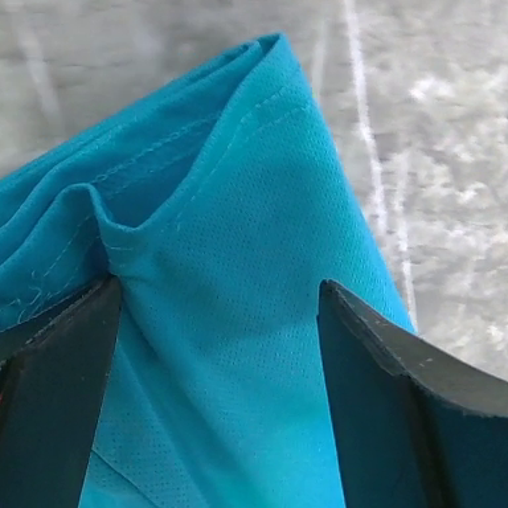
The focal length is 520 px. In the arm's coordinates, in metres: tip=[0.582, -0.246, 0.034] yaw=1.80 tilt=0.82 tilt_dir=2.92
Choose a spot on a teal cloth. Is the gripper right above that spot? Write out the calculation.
Teal cloth: at (207, 195)
Where the gripper would land: (207, 284)
Gap right in the image ≈ -0.001 m
Gap up in the image ≈ 0.027 m
Image right, in the arm's axes = (cos(yaw), sin(yaw)) = (cos(1.80), sin(1.80)) = (-0.227, 0.974)
Image up, in the arm's axes = (-sin(yaw), cos(yaw)) = (-0.974, -0.227)
Move = gap right × image right + gap up × image up = -0.001 × (-0.227, 0.974) + 0.027 × (-0.974, -0.227) = (-0.026, -0.007) m
New position = tip + move = (0.582, -0.246) + (-0.026, -0.007) = (0.556, -0.253) m
Length of the move = √((-0.026)² + (-0.007)²) = 0.027 m
Lined up (within 0.02 m)? 0.027 ≥ 0.02, so no
